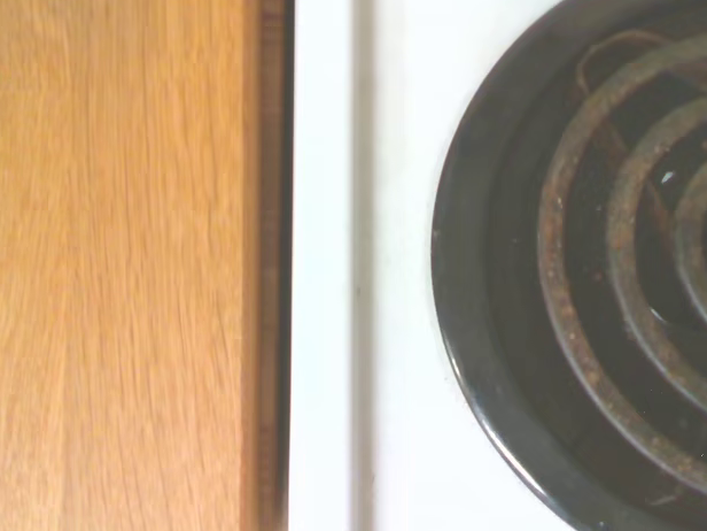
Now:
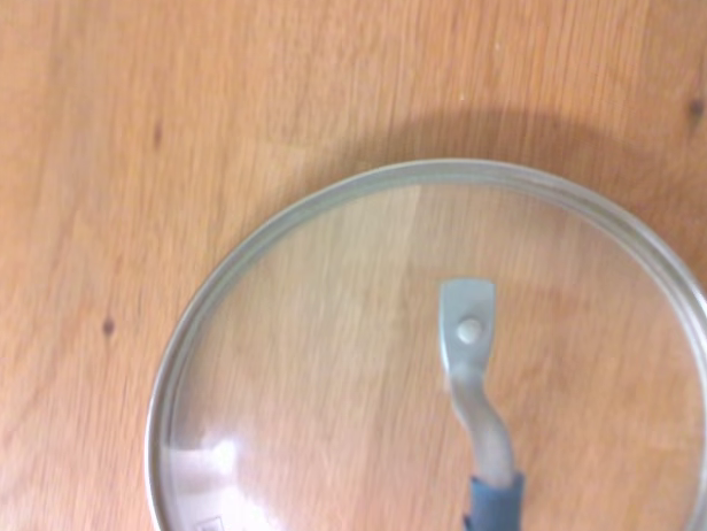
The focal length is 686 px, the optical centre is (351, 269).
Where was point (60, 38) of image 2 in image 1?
out of view
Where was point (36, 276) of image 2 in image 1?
out of view
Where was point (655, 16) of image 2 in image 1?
out of view
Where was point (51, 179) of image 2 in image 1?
out of view
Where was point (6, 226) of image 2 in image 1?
out of view
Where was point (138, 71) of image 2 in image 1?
out of view
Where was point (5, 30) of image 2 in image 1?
out of view
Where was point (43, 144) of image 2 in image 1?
out of view
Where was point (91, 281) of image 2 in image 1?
out of view
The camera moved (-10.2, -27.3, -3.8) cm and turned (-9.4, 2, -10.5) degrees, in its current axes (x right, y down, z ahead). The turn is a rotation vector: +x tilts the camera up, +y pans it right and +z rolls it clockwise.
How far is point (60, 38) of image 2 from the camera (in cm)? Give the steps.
Same point in image 1: out of view, so can't triangulate
Estimated depth ≈ 20.1 cm
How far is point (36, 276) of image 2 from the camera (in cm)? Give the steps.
Same point in image 1: out of view, so can't triangulate
Estimated depth ≈ 21.0 cm
